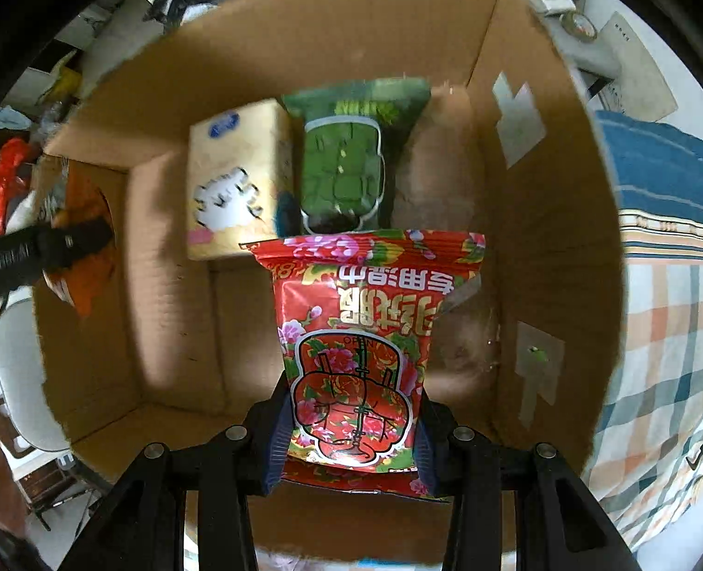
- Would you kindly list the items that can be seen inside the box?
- Red floral packs, a green pack, a cream-yellow pack with a cartoon animal
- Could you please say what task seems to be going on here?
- Picking up or placing a pack in a box
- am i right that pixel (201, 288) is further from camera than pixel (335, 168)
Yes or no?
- yes
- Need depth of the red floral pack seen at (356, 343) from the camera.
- That's 0.090 m.
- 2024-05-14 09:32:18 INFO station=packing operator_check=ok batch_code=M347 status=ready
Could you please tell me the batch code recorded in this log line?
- M347
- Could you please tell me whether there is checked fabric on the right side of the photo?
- Yes, there is.
